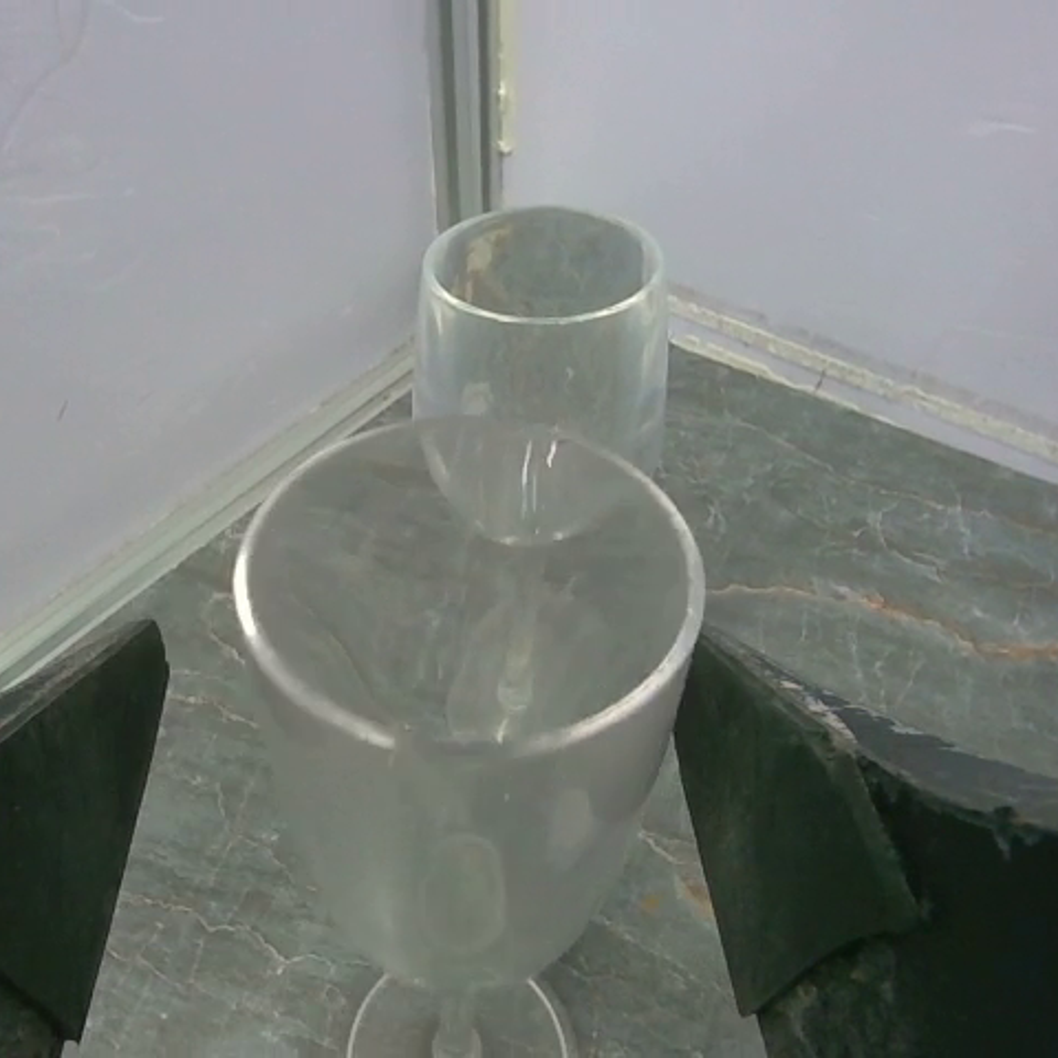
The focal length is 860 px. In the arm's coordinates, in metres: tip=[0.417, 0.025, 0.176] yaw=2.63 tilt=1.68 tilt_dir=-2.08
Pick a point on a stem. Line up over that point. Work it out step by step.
Stem: at (452, 1015)
Going straight down, the gripper lands at: (436, 971)
Gap right in the picture ≈ 0.005 m
Gap up in the picture ≈ -0.013 m
Picture right, in the arm's axes = (cos(yaw), sin(yaw)) = (cos(2.63), sin(2.63)) = (-0.872, 0.490)
Picture up, in the arm's axes = (-sin(yaw), cos(yaw)) = (-0.490, -0.872)
Move = gap right × picture right + gap up × picture up = 0.005 × (-0.872, 0.490) + (-0.013) × (-0.490, -0.872) = (0.002, 0.014) m
Goal = tip + move = (0.417, 0.025) + (0.002, 0.014) = (0.419, 0.039) m
Distance to move = √(0.002² + 0.014²) = 0.014 m
Lined up before the move (within 0.02 m)? 0.014 < 0.02, so yes
